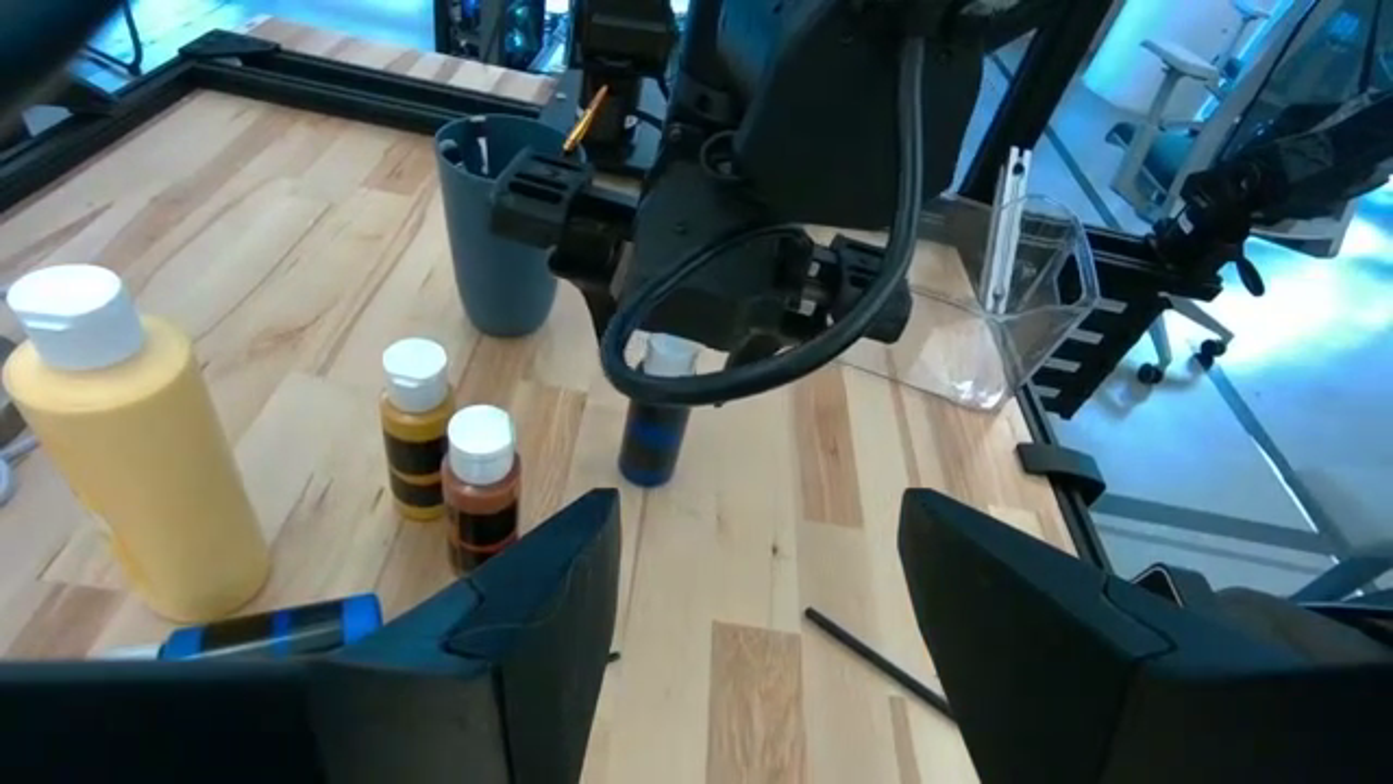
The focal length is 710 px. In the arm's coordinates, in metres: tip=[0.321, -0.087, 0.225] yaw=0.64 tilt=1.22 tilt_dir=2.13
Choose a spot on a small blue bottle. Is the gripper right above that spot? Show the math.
Small blue bottle: pixel (649, 436)
Going straight down, the gripper lands: below the image
Offset right in the image ≈ -0.001 m
Offset up in the image ≈ 0.204 m
Image right, in the arm's axes = (cos(yaw), sin(yaw)) = (cos(0.64), sin(0.64)) = (0.802, 0.597)
Image up, in the arm's axes = (-sin(yaw), cos(yaw)) = (-0.597, 0.802)
Move = offset right · image right + offset up · image up = -0.001 · (0.802, 0.597) + 0.204 · (-0.597, 0.802) = (-0.123, 0.163) m
Target = tip + move = (0.321, -0.087) + (-0.123, 0.163) = (0.198, 0.076) m
Length of the move = √((-0.123)² + 0.163²) = 0.204 m
Lined up (within 0.02 m)? 0.204 ≥ 0.02, so no
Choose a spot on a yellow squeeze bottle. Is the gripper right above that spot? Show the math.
Yellow squeeze bottle: pixel (131, 471)
Going straight down, the gripper lands: below the image
Offset right in the image ≈ -0.182 m
Offset up in the image ≈ 0.093 m
Image right, in the arm's axes = (cos(yaw), sin(yaw)) = (cos(0.64), sin(0.64)) = (0.802, 0.597)
Image up, in the arm's axes = (-sin(yaw), cos(yaw)) = (-0.597, 0.802)
Move = offset right · image right + offset up · image up = -0.182 · (0.802, 0.597) + 0.093 · (-0.597, 0.802) = (-0.201, -0.034) m
Target = tip + move = (0.321, -0.087) + (-0.201, -0.034) = (0.120, -0.121) m
Length of the move = √((-0.201)² + (-0.034)²) = 0.204 m
Lined up (within 0.02 m)? 0.204 ≥ 0.02, so no
